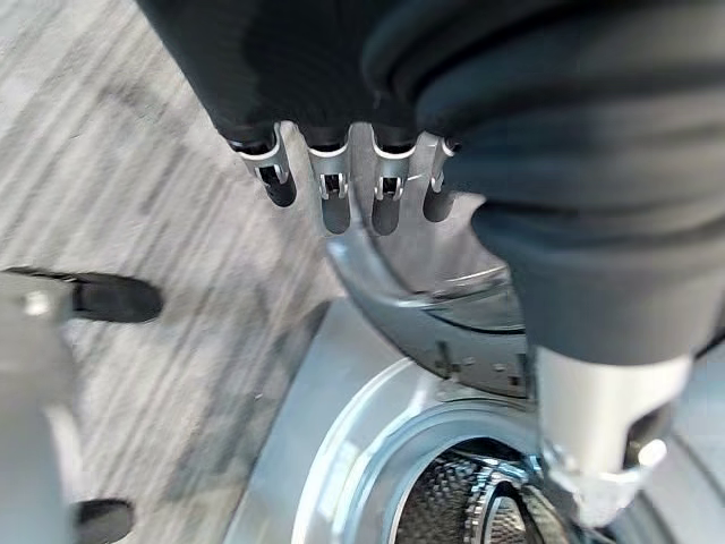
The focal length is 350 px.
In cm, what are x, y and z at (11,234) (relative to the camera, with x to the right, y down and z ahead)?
(-44.6, -7.6, 43.8)

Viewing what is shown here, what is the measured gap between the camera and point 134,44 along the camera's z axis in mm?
497

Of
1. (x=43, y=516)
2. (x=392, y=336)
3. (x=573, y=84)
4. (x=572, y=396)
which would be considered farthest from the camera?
(x=392, y=336)

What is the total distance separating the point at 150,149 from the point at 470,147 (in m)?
0.590

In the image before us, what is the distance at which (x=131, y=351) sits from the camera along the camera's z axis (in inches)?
20.24

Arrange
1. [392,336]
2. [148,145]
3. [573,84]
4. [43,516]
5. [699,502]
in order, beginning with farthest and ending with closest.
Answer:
1. [148,145]
2. [392,336]
3. [699,502]
4. [43,516]
5. [573,84]

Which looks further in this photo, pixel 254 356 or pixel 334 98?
pixel 254 356

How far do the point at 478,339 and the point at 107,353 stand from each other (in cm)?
50.1

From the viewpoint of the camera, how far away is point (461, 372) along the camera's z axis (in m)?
0.353

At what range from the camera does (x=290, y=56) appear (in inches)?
2.73

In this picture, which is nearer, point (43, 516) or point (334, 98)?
point (334, 98)

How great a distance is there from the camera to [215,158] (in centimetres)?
56.5

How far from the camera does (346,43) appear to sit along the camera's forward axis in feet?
0.213

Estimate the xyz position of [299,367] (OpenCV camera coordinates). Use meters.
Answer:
(-0.132, 0.136, 0.661)

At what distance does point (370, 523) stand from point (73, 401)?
13.54 inches

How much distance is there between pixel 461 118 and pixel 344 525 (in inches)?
18.72

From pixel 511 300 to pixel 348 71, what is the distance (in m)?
0.241

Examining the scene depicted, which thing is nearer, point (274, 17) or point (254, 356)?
point (274, 17)

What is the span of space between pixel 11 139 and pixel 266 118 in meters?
0.560

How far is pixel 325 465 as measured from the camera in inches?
18.18

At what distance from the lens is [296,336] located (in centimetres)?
65.9

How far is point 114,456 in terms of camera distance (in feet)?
1.665

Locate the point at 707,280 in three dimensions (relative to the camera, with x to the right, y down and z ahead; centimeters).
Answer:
(5.3, -0.2, 5.5)
